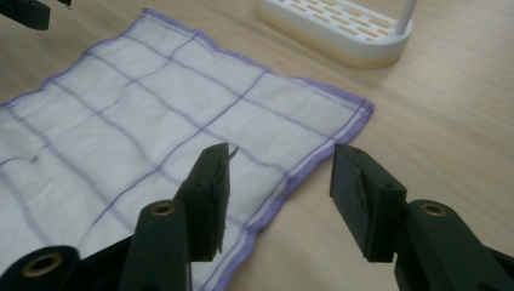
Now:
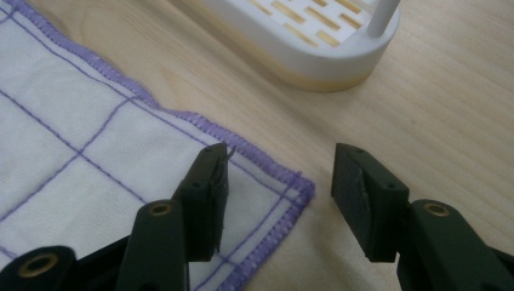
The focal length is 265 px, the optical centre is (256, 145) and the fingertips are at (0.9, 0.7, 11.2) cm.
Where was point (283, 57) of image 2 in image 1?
[344, 46]
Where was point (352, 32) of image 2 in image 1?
[385, 36]
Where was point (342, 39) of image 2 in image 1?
[380, 39]
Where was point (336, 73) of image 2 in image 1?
[379, 54]
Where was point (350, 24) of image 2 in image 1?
[384, 34]
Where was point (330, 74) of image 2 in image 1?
[376, 55]
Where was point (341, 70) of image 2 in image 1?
[382, 52]
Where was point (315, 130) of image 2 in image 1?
[370, 86]
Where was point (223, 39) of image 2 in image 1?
[309, 46]
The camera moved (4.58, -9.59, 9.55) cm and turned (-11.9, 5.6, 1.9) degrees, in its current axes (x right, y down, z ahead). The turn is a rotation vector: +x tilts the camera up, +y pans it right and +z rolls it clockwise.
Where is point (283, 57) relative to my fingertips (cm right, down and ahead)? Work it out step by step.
Match in image 1: (344, 46)
Lens distortion: small
With the camera's turn undone = (344, 46) rotated by (11.9, -5.6, -1.9) degrees = (319, -22)
Parallax in y = -22 − 57 = -79 px
Pixels from centre = -22 − 145 = -167 px
Depth = (focal length × move down − pixels from centre × move ahead) ÷ parallax = (265 × (-9.59) − (-167) × 9.55) ÷ (-79) = (-2541.35 − (-1594.85)) ÷ (-79) = -946.5 ÷ (-79) = 12.0 cm
Right of the camera = (x − centre x) × depth ÷ focal length = (283 − 256) × 12.0 ÷ 265 = 1.2 cm
Down from the camera = (y − centre y) × depth ÷ focal length = (57 − 145) × 12.0 ÷ 265 = -4.0 cm
From the fingertips = (right, down, depth) − fingertips = (1.2, -4.0, 12.0) − (0.9, 0.7, 11.2) = (0.3, -4.7, 0.8) cm
Is that point where the fingertips would close? no
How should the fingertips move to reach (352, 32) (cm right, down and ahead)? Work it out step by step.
Match in image 1: (385, 36)
Lens distortion: small
With the camera's turn undone = (385, 36) rotated by (11.9, -5.6, -1.9) degrees = (362, -33)
Parallax in y = -33 − 32 = -65 px
Pixels from centre = -33 − 145 = -178 px
Depth = (focal length × move down − pixels from centre × move ahead) ÷ parallax = (265 × (-9.59) − (-178) × 9.55) ÷ (-65) = (-2541.35 − (-1699.9)) ÷ (-65) = -841.45 ÷ (-65) = 12.9 cm
Right of the camera = (x − centre x) × depth ÷ focal length = (352 − 256) × 12.9 ÷ 265 = 4.7 cm
Down from the camera = (y − centre y) × depth ÷ focal length = (32 − 145) × 12.9 ÷ 265 = -5.5 cm
From the fingertips = (right, down, depth) − fingertips = (4.7, -5.5, 12.9) − (0.9, 0.7, 11.2) = (3.8, -6.2, 1.7) cm
Is that point where the fingertips would close? no
